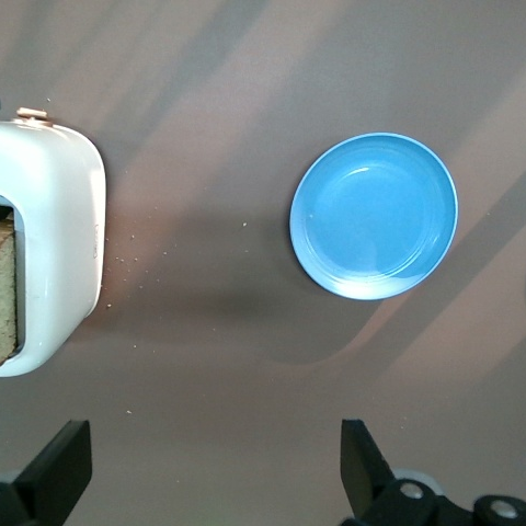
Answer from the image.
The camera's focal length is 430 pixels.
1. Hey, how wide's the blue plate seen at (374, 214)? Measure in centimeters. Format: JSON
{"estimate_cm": 19.8}
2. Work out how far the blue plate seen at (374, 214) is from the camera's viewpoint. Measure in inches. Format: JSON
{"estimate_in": 20.3}
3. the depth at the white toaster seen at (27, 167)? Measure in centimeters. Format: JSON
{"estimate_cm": 33.2}
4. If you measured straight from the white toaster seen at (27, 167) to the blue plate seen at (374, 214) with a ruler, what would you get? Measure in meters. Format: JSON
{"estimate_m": 0.377}
